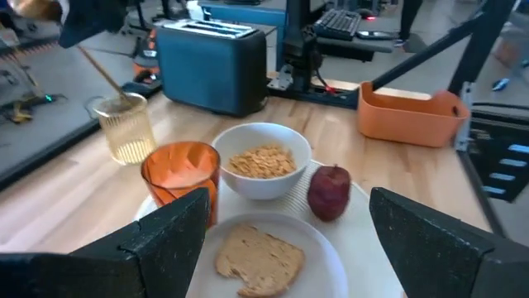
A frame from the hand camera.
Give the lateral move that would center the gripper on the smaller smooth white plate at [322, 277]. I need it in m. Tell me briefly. Estimate: 0.054 meters right.
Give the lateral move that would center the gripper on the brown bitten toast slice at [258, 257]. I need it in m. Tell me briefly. Estimate: 0.021 meters left.
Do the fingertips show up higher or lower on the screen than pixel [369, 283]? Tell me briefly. In the photo, the fingertips appear higher than pixel [369, 283].
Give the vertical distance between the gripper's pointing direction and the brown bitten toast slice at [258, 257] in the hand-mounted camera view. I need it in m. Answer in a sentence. That's 0.175 meters down, gripper frame.
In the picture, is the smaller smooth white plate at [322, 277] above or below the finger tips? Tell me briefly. In the picture, the smaller smooth white plate at [322, 277] is below the finger tips.
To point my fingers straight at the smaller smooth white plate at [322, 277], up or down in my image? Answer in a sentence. The answer is down.
